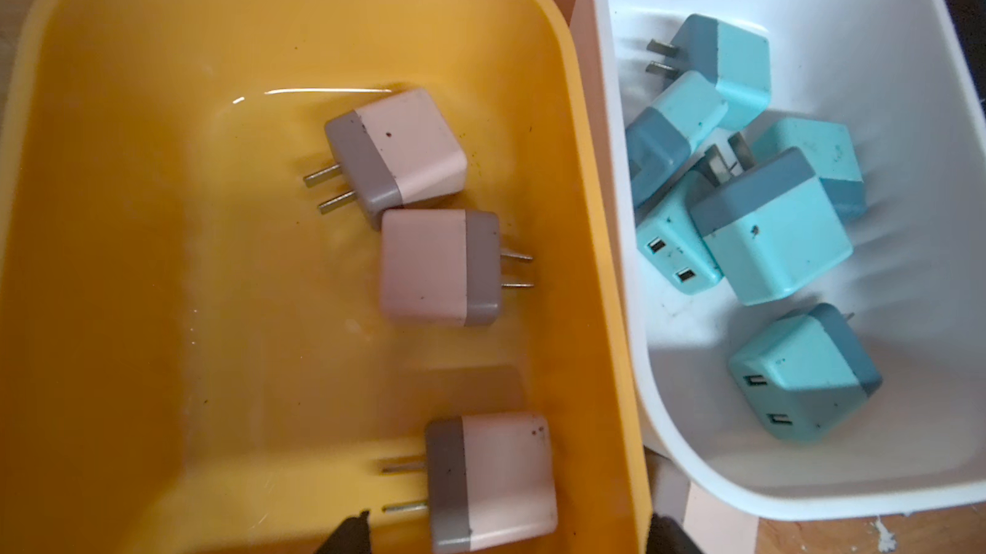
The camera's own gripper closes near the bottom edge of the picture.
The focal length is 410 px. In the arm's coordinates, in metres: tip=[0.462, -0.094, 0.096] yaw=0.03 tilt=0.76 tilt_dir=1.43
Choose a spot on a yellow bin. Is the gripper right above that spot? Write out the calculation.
Yellow bin: at (35, 136)
Where the gripper would land: (482, 502)
Offset right in the image ≈ -0.127 m
Offset up in the image ≈ 0.095 m
Image right, in the arm's axes = (cos(yaw), sin(yaw)) = (cos(0.03), sin(0.03)) = (1.000, 0.030)
Image up, in the arm's axes = (-sin(yaw), cos(yaw)) = (-0.030, 1.000)
Move = offset right * image right + offset up * image up = -0.127 * (1.000, 0.030) + 0.095 * (-0.030, 1.000) = (-0.130, 0.091) m
New position = tip + move = (0.462, -0.094) + (-0.130, 0.091) = (0.332, -0.003) m
Length of the move = sqrt((-0.130)^2 + 0.091^2) = 0.159 m
Lined up (within 0.02 m)? 0.159 >= 0.02, so no
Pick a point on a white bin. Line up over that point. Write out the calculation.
White bin: at (930, 136)
Where the gripper would land: (482, 502)
Offset right in the image ≈ 0.191 m
Offset up in the image ≈ 0.134 m
Image right, in the arm's axes = (cos(yaw), sin(yaw)) = (cos(0.03), sin(0.03)) = (1.000, 0.030)
Image up, in the arm's axes = (-sin(yaw), cos(yaw)) = (-0.030, 1.000)
Move = offset right * image right + offset up * image up = 0.191 * (1.000, 0.030) + 0.134 * (-0.030, 1.000) = (0.187, 0.140) m
New position = tip + move = (0.462, -0.094) + (0.187, 0.140) = (0.649, 0.046) m
Length of the move = sqrt(0.187^2 + 0.140^2) = 0.234 m
Lined up to begin with (within 0.02 m)? 0.234 >= 0.02, so no
